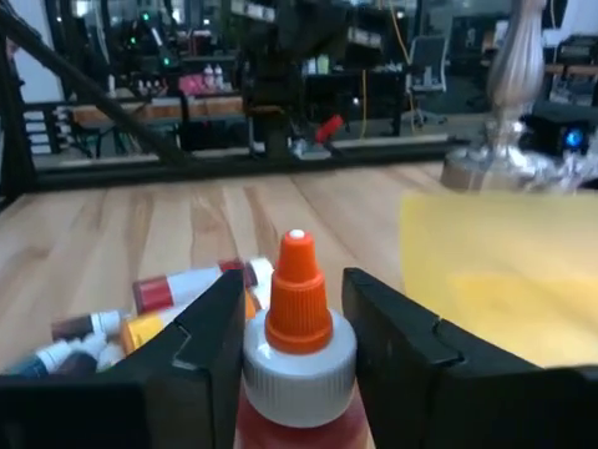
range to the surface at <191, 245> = 384 mm
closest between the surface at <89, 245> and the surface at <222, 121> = the surface at <89, 245>
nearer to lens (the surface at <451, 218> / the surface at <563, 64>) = the surface at <451, 218>
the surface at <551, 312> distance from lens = 290 mm
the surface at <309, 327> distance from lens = 88 mm
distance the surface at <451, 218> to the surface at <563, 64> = 3854 mm
